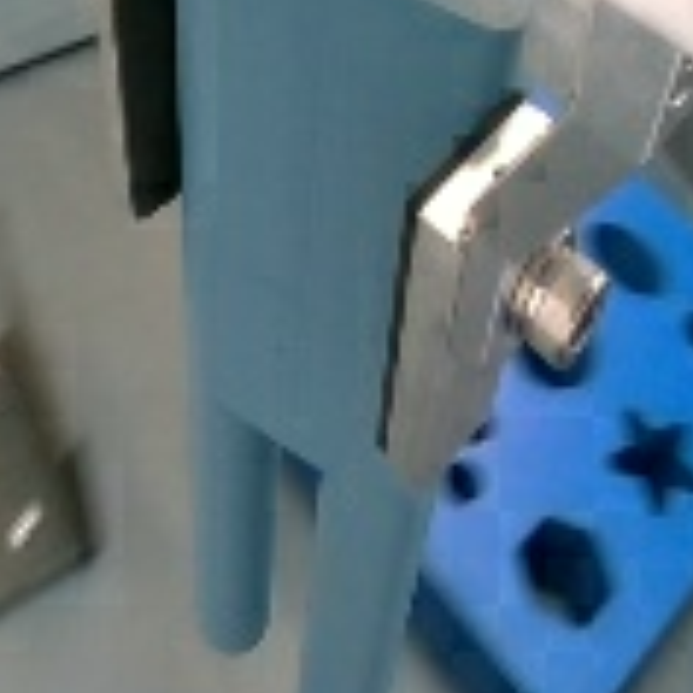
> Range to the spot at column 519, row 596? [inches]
15.9 inches
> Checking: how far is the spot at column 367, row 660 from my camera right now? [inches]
7.8 inches
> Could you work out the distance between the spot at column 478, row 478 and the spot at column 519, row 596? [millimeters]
48 millimeters
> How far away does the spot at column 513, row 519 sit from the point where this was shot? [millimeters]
423 millimeters
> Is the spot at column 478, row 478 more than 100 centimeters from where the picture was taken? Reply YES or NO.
NO
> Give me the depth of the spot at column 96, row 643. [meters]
0.425 meters
